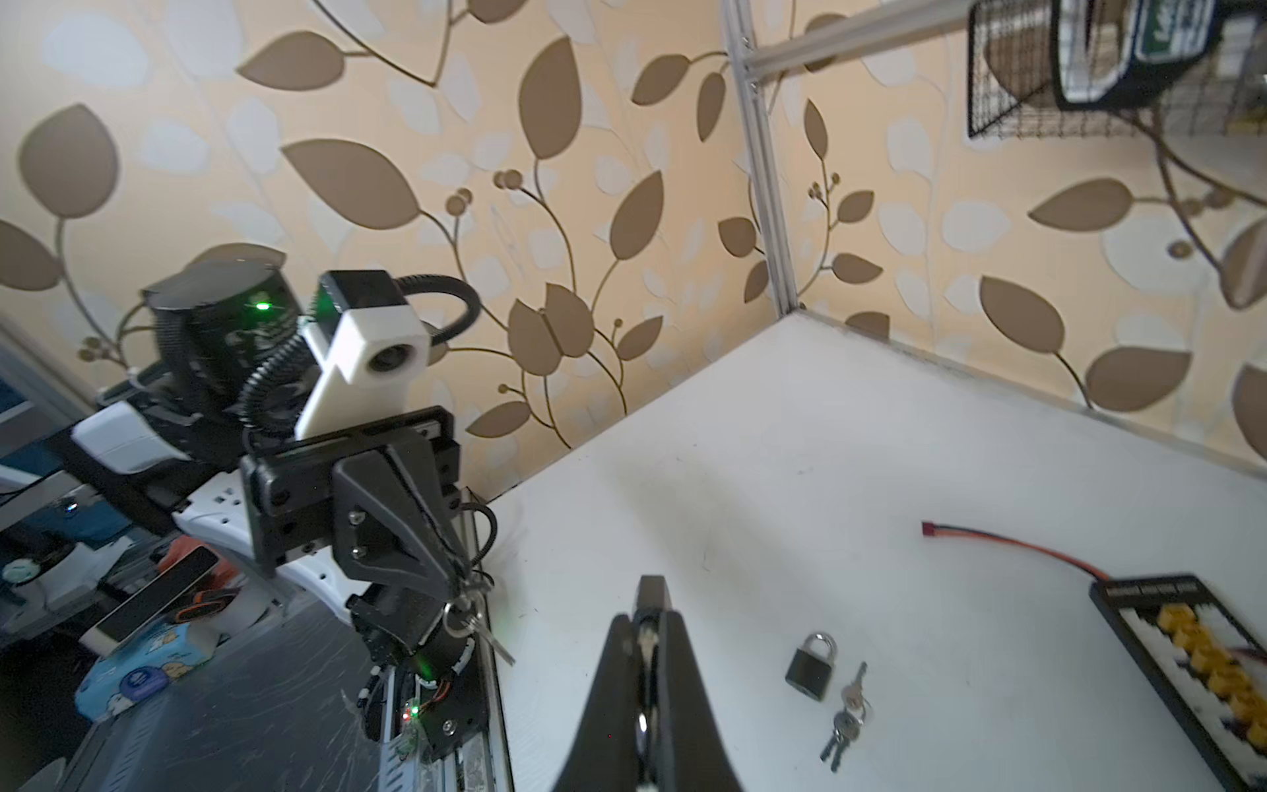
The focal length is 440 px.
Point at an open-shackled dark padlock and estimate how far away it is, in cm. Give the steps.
Pixel: (807, 678)
Endpoints: (802, 691), (826, 634)
Span in the image = √((826 − 802)² + (691 − 634)²) = 62 px
Actual span ≈ 5.5 cm
Distance = focal length × actual span / span in the image = 440 × 5.5 / 62 = 39.0 cm
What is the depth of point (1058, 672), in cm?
34.6
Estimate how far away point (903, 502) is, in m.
0.50
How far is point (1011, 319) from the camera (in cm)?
57.0
